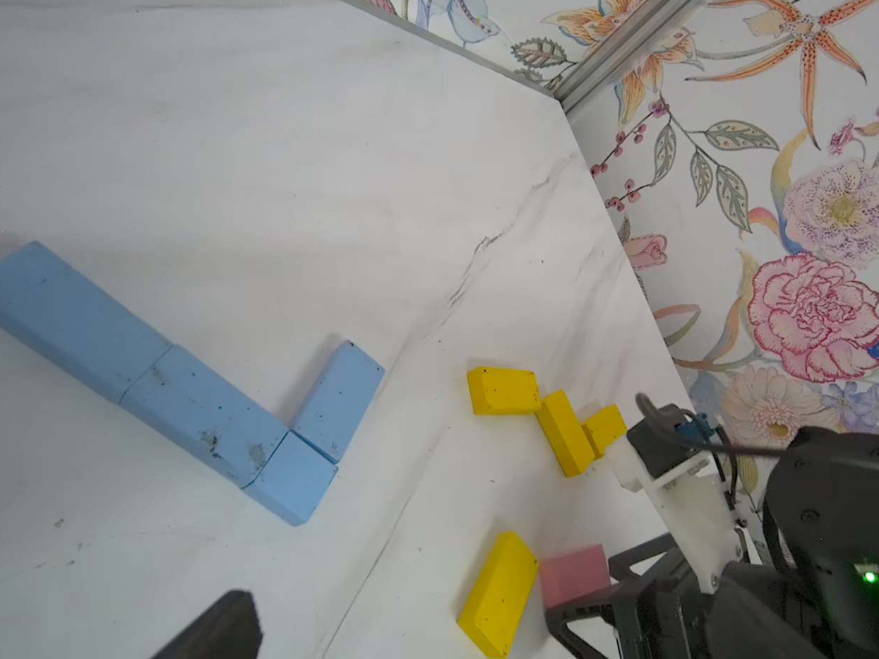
- to point at the light blue block located at (x=30, y=294) how must the gripper move in left right and up down
- Left 17.2 centimeters, up 2.5 centimeters.
- how far forward must the claw go to be level with the light blue block located at (x=30, y=294)
- 10.6 centimeters.
